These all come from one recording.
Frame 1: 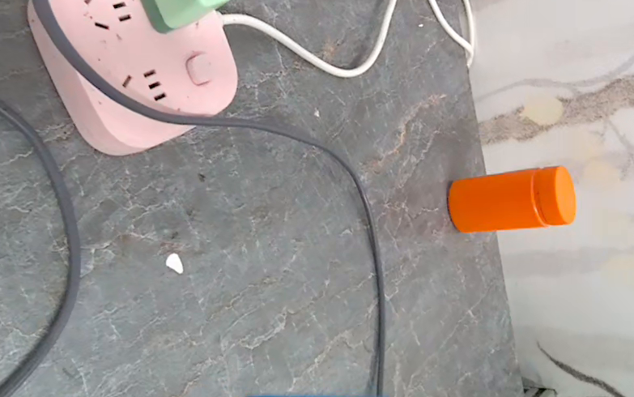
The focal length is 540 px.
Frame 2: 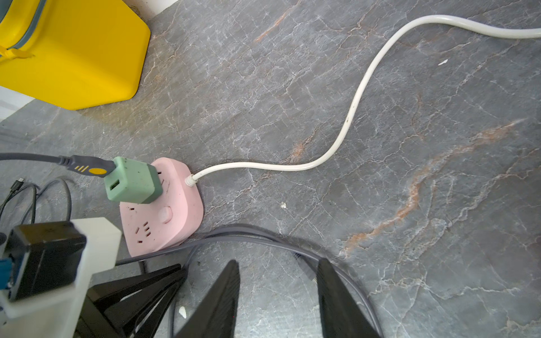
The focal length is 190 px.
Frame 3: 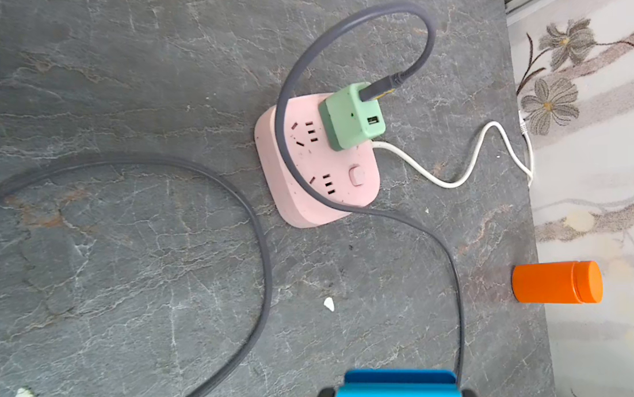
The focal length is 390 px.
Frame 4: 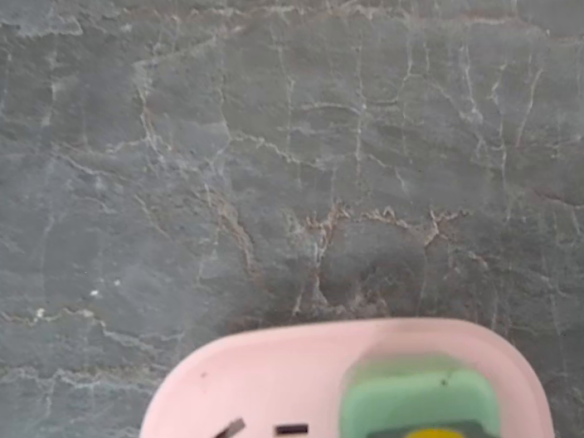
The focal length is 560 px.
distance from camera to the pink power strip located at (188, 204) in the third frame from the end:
0.211 meters.
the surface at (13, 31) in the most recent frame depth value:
0.198 meters.
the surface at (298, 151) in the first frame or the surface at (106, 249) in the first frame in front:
The surface at (106, 249) in the first frame.
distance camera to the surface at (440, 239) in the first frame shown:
0.547 meters.
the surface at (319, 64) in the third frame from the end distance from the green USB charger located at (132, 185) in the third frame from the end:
0.238 meters.
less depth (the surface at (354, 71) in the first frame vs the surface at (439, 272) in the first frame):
The surface at (354, 71) in the first frame.
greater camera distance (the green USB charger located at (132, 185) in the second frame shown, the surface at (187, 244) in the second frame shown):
The surface at (187, 244) in the second frame shown.
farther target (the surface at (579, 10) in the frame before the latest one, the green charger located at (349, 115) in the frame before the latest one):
The surface at (579, 10) in the frame before the latest one.
